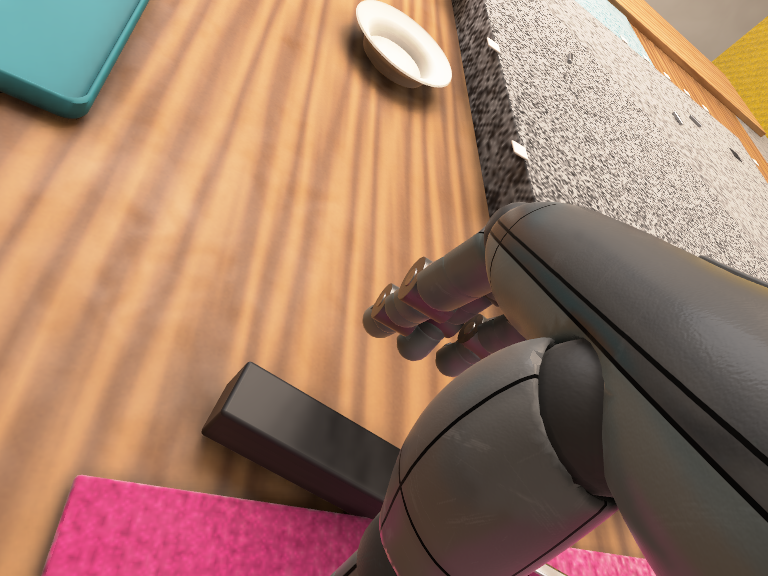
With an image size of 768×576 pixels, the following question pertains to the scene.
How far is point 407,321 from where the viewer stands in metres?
0.208

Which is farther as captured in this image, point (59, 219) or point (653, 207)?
point (653, 207)

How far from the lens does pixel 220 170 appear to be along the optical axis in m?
0.312

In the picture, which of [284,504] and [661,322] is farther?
[284,504]

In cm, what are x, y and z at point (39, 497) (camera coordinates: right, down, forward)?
(-12.2, 7.4, 18.5)

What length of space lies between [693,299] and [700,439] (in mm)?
23

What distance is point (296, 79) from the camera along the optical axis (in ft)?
1.328

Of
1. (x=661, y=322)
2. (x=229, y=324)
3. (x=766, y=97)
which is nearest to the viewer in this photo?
(x=661, y=322)

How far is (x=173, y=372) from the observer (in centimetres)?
23.4

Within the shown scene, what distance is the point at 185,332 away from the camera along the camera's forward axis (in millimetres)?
247

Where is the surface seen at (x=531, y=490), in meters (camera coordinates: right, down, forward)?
(0.024, 0.032, 0.084)

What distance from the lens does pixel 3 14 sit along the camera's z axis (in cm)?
27.8

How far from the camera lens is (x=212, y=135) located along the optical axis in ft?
1.060

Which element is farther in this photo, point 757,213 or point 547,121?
point 757,213

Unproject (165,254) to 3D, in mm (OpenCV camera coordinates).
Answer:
(-110, -17, 262)

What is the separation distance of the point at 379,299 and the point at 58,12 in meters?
0.258

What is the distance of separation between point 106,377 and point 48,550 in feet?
0.214

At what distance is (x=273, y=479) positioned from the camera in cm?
23.5

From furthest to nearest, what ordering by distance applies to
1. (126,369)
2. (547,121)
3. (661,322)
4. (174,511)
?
(547,121)
(126,369)
(174,511)
(661,322)

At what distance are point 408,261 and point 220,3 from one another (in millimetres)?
247

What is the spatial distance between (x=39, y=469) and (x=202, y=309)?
9.5 cm

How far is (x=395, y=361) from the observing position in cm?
31.2

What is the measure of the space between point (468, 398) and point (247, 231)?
23.3 cm
